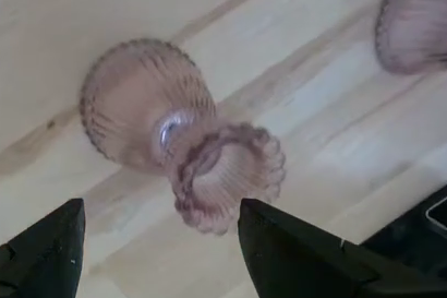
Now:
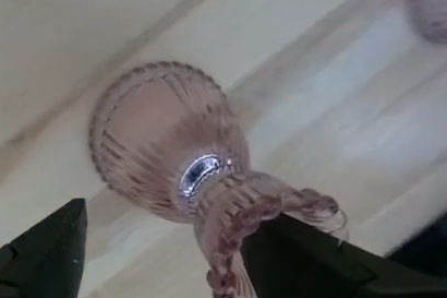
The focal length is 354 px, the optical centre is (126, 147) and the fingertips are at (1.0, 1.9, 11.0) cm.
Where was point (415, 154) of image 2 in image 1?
[374, 165]
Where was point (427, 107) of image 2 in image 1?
[385, 126]
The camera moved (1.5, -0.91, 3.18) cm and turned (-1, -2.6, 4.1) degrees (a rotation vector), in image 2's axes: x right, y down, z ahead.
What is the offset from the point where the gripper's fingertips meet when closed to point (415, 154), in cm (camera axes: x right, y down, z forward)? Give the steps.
Match in image 1: (374, 165)
Lens distortion: small, but the point shifts too little to triangulate reliably
Depth by eye ≈ 21.0 cm
Right of the camera ≈ 17.4 cm
Down from the camera ≈ 0.4 cm
From the fingertips = (right, down, depth) - fingertips = (17.4, 0.4, 21.0) - (1.0, 1.9, 11.0) = (16.4, -1.5, 10.0) cm
Between the fingers? no
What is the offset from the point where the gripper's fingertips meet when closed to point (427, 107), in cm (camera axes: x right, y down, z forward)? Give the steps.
Match in image 1: (385, 126)
Lens distortion: small, but the point shifts too little to triangulate reliably
Depth by eye ≈ 19.6 cm
Right of the camera ≈ 16.9 cm
Down from the camera ≈ -2.3 cm
From the fingertips = (right, down, depth) - fingertips = (16.9, -2.3, 19.6) - (1.0, 1.9, 11.0) = (15.9, -4.2, 8.6) cm
Between the fingers? no
